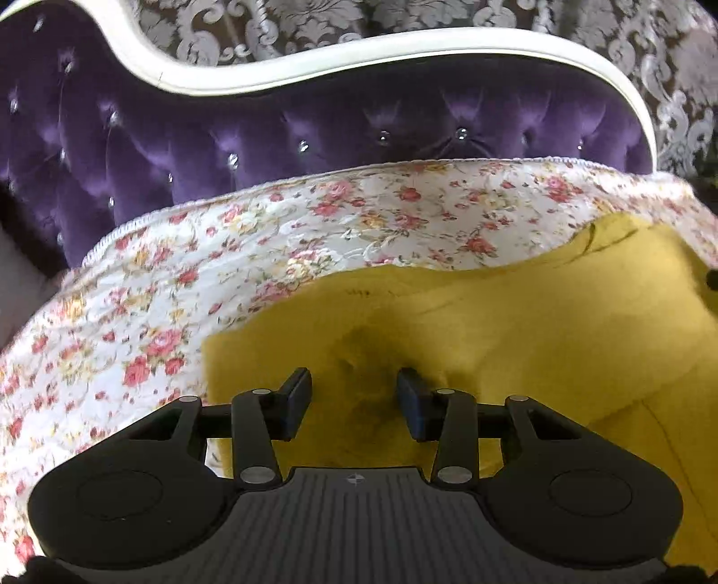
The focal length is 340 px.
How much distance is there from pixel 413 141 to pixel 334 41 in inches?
6.76

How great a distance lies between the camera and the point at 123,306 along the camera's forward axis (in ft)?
0.814

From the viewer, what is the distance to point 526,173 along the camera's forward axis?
327mm

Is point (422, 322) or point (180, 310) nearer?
point (422, 322)

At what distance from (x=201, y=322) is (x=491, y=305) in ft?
0.643

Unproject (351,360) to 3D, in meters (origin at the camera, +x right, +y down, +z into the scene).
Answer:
(-0.001, 0.030, 0.167)

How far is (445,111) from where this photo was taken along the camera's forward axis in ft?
1.100

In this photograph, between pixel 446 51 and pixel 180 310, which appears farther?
pixel 446 51

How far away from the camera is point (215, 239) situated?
0.306 meters

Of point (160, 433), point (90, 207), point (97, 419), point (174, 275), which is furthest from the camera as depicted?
point (90, 207)

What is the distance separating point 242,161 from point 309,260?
215 millimetres

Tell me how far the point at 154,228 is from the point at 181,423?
32.4 centimetres

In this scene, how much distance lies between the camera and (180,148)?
13.88 inches

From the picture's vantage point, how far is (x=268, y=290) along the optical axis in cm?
23.1

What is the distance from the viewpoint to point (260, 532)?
4.5 cm

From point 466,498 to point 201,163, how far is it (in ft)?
1.433

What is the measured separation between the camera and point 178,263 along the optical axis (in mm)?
286

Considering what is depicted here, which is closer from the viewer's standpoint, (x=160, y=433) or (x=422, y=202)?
(x=160, y=433)

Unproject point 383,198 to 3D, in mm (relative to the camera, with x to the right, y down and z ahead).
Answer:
(29, -101, 319)

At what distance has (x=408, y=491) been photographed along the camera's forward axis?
2.23 inches

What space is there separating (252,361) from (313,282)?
0.073 meters

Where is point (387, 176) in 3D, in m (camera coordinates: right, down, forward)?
(0.036, -0.130, 0.334)

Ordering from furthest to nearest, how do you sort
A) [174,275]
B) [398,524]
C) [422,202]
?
[422,202]
[174,275]
[398,524]
